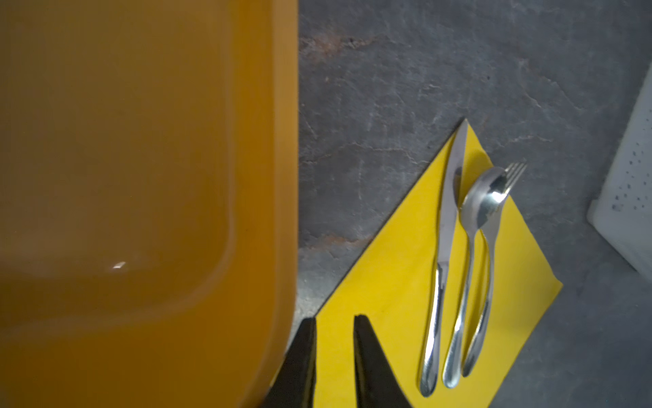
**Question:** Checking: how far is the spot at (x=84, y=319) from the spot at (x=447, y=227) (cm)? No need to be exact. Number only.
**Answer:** 20

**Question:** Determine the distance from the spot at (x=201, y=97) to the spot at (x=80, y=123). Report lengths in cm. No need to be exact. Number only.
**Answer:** 4

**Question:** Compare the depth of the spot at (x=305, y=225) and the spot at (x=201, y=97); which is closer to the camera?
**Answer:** spot at (x=201, y=97)

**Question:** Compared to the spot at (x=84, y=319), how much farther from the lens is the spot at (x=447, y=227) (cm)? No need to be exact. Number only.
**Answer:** 7

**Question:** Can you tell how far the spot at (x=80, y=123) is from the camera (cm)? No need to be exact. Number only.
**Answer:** 9

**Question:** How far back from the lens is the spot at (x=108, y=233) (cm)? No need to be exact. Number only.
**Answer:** 9

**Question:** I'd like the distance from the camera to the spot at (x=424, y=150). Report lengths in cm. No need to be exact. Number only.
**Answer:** 15

